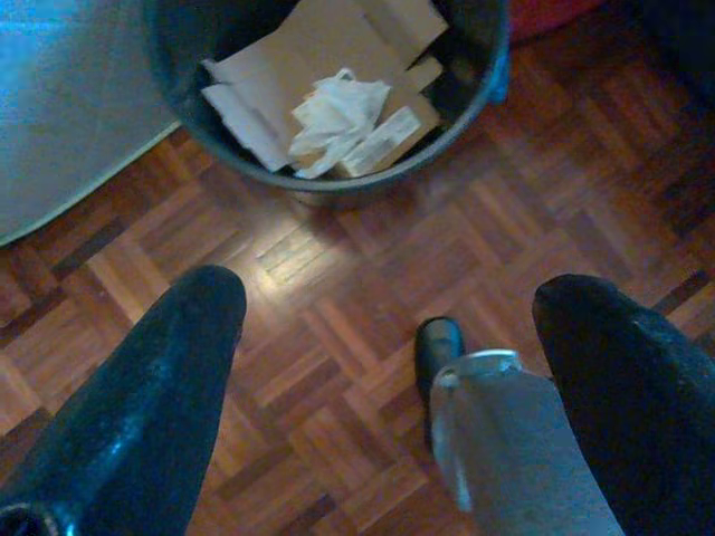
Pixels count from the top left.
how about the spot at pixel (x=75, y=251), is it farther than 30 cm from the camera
Yes

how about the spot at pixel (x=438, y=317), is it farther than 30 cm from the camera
Yes

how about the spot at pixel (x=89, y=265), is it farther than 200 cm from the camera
No

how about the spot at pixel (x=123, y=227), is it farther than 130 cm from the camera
No

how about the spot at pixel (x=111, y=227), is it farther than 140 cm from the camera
No

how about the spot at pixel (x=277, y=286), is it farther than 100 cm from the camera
No

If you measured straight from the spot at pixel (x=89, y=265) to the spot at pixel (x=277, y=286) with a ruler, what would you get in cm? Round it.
27 cm

